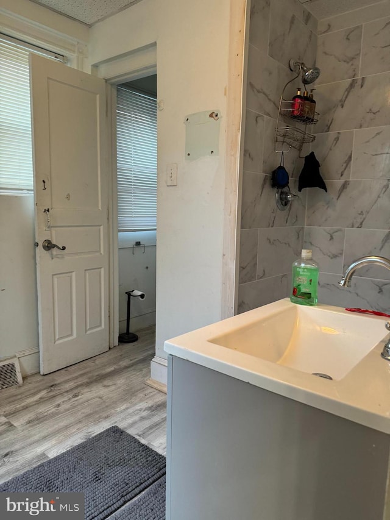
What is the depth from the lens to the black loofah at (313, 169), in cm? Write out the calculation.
Opposite edges: (312, 151), (312, 188)
Real size across the line of sight ≈ 23.0 cm
Apparent size = 188 - 151 = 37 px
Focal length ≈ 350 px
Distance = focal length × real size / apparent size = 350 × 23.0 / 37 = 217.6 cm
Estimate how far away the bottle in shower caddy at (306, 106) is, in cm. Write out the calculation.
Opposite edges: (306, 90), (306, 119)
Real size across the line of sight ≈ 16.9 cm
Apparent size = 119 - 90 = 29 px
Distance = focal length × real size / apparent size = 350 × 16.9 / 29 = 204.0 cm
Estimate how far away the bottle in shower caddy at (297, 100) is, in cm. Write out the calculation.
Opposite edges: (299, 88), (295, 117)
Real size across the line of sight ≈ 16.8 cm
Apparent size = √((299 - 295)² + (117 - 88)²) = 29 px
Distance = focal length × real size / apparent size = 350 × 16.8 / 29 = 202.8 cm
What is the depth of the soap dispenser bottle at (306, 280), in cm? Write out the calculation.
Opposite edges: (306, 249), (303, 305)
Real size across the line of sight ≈ 21.5 cm
Apparent size = √((306 - 303)² + (305 - 249)²) = 56 px
Distance = focal length × real size / apparent size = 350 × 21.5 / 56 = 134.4 cm
